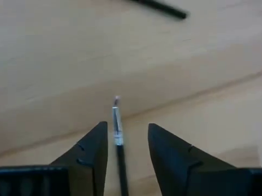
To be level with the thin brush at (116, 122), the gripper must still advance 2.2 centimeters.
